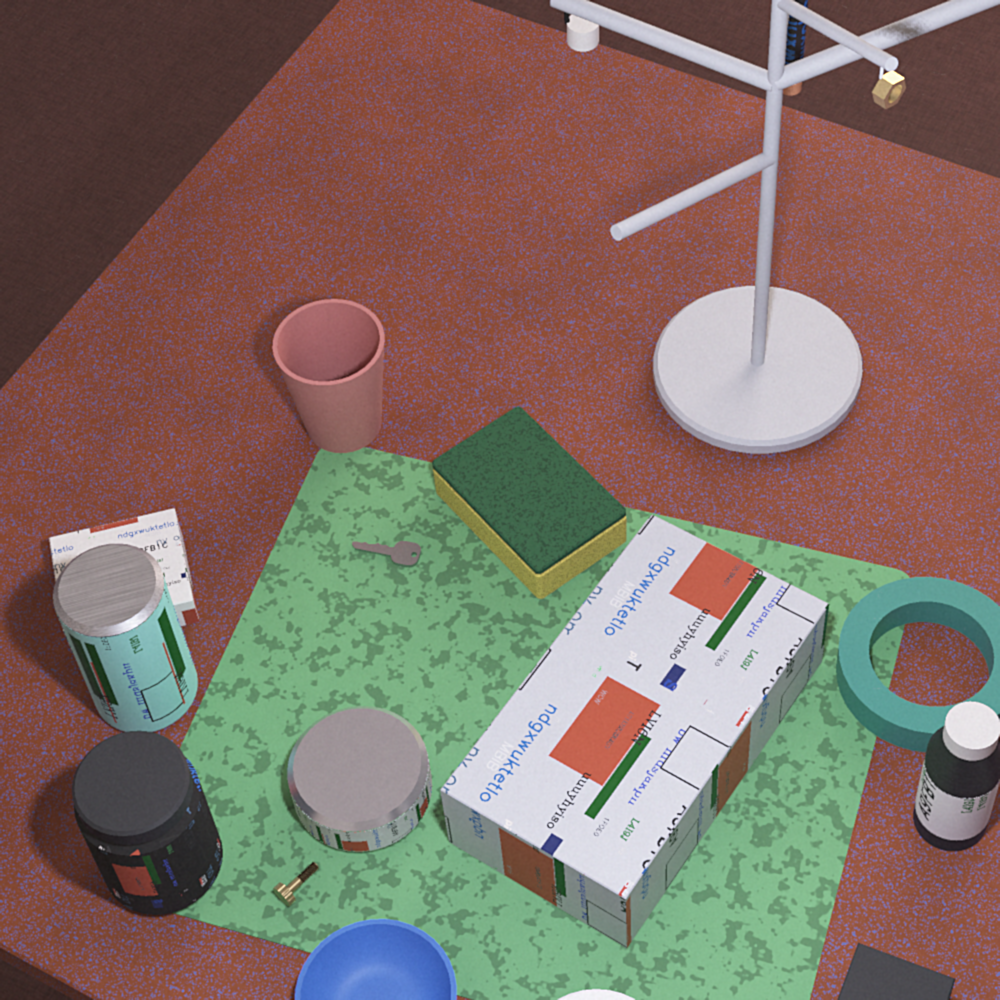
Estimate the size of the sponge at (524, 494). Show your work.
Physical size ~ 12.0 cm
Edge pixels: (469, 437), (592, 564)
Apparent size = sqrt((592 - 469)**2 + (564 - 437)**2) = 177 px
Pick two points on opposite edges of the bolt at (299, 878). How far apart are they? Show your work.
Physical size ~ 3.0 cm
Edge pixels: (280, 898), (315, 863)
Apparent size = sqrt((315 - 280)**2 + (898 - 863)**2) = 49 px
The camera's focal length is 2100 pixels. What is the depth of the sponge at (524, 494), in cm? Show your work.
Depth = focal length * physical size / apparent size = 2100 * 12.0 / 177 = 142.4 cm
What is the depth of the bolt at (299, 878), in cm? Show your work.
Depth = focal length * physical size / apparent size = 2100 * 3.0 / 49 = 128.6 cm
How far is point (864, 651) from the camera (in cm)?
129.4
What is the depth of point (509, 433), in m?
1.396
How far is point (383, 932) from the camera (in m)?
1.207
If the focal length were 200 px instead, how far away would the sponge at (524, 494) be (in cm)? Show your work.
Depth = focal length * physical size / apparent size = 200 * 12.0 / 177 = 13.6 cm
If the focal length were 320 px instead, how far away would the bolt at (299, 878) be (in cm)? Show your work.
Depth = focal length * physical size / apparent size = 320 * 3.0 / 49 = 19.6 cm
